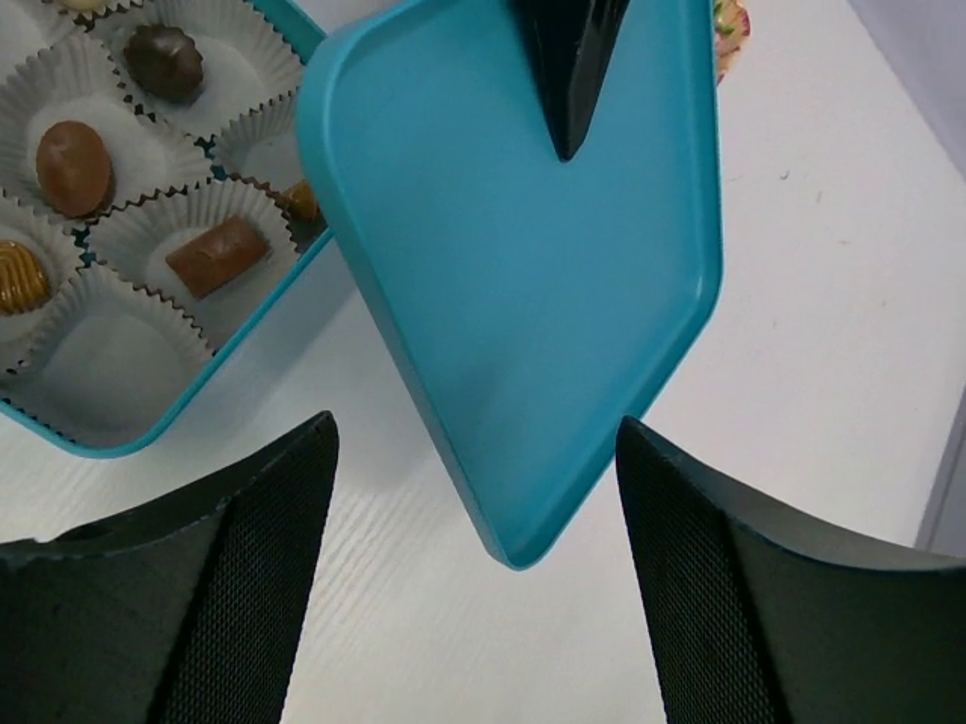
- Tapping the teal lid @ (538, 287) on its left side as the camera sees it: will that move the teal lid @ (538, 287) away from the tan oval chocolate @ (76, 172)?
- yes
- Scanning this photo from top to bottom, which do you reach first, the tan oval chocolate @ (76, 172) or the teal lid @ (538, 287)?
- the tan oval chocolate
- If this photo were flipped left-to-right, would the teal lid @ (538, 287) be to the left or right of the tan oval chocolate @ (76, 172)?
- left
